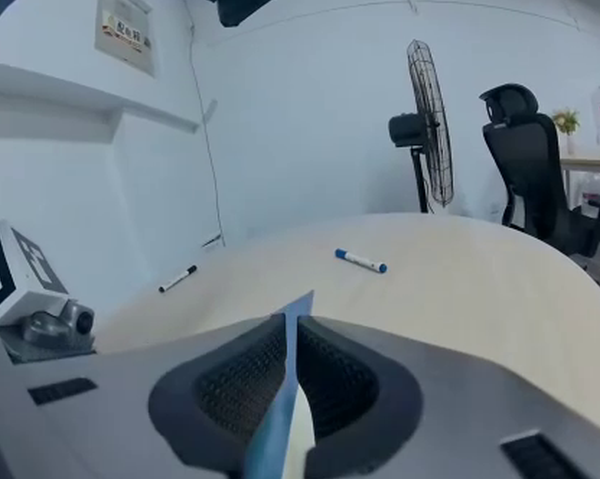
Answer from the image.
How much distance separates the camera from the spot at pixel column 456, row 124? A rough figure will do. 4 feet
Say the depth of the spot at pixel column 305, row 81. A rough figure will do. 4 feet
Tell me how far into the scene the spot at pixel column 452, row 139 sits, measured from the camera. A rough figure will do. 4 feet
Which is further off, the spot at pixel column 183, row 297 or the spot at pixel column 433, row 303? the spot at pixel column 183, row 297
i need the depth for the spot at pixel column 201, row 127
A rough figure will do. 4 feet
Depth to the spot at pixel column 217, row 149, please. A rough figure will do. 5 feet
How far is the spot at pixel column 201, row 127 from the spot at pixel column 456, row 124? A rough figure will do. 6 feet
